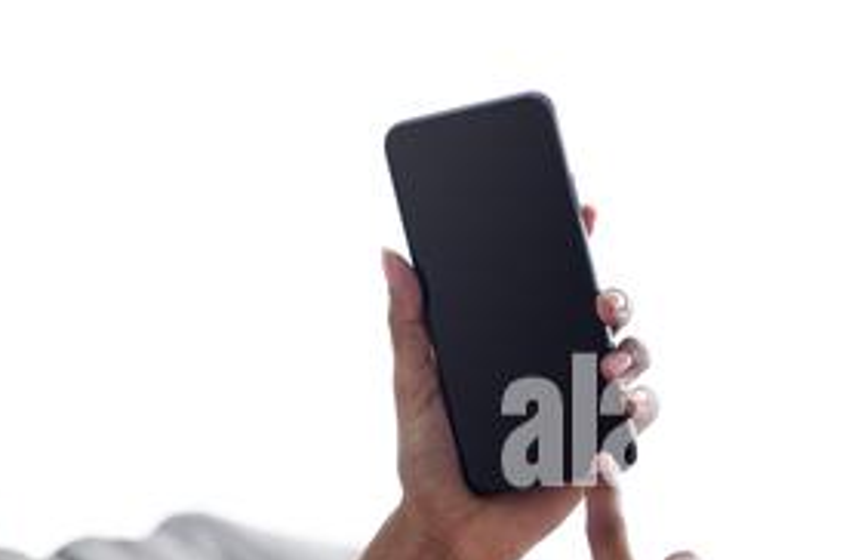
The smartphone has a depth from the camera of 1.25 m.
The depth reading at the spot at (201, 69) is 1.72 m.
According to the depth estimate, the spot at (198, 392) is 1.69 m from the camera.
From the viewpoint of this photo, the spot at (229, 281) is 1.71 m away.
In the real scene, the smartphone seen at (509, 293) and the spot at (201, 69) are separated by 0.53 m, point to point.
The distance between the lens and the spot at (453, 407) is 1.26 m.
